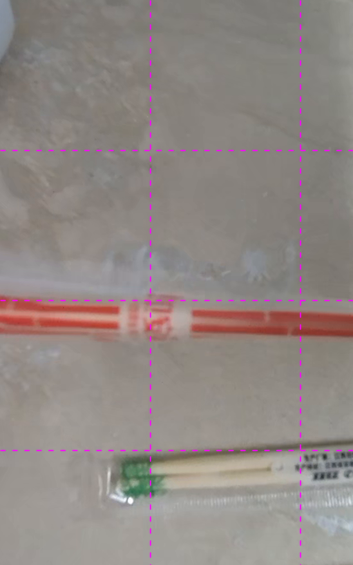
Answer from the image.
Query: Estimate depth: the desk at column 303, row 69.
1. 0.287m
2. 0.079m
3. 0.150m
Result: 3.
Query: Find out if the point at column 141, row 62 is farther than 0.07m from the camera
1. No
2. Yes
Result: 2.
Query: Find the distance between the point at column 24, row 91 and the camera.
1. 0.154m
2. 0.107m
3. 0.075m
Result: 1.
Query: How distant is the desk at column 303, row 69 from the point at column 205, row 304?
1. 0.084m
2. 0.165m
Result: 1.
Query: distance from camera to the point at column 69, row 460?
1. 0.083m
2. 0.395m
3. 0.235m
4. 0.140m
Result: 4.
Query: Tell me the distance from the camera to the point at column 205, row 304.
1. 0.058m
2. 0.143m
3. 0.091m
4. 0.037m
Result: 2.
